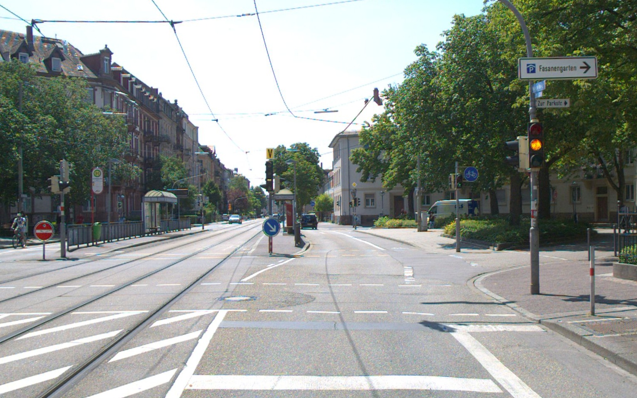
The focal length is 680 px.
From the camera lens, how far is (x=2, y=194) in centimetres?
5157

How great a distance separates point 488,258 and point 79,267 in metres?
14.0

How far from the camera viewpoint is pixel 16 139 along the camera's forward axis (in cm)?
4280

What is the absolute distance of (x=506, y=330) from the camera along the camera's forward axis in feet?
29.3

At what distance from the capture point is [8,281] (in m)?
17.1

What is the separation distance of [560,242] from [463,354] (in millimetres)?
25462

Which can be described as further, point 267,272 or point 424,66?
point 424,66

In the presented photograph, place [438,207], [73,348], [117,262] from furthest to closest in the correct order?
[438,207] → [117,262] → [73,348]

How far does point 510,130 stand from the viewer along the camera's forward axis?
3163cm

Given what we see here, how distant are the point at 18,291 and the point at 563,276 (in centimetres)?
1219

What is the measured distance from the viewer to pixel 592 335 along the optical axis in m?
8.13

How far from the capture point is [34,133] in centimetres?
4934

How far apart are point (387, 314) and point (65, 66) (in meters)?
72.0

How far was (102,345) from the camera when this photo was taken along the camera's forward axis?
791 centimetres

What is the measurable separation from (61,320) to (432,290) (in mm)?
7234

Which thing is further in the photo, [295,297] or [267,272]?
[267,272]

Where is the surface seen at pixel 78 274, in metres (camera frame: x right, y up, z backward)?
(-6.65, -2.01, -19.11)

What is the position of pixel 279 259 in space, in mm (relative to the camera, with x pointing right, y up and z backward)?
(-1388, -2073, -24197)

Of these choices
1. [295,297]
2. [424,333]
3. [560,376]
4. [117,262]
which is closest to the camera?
[560,376]

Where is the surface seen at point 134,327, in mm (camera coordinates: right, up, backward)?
(-2484, -1652, -9228)

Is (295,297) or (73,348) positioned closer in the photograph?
(73,348)

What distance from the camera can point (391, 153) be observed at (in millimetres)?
69674

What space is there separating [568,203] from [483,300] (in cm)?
5682
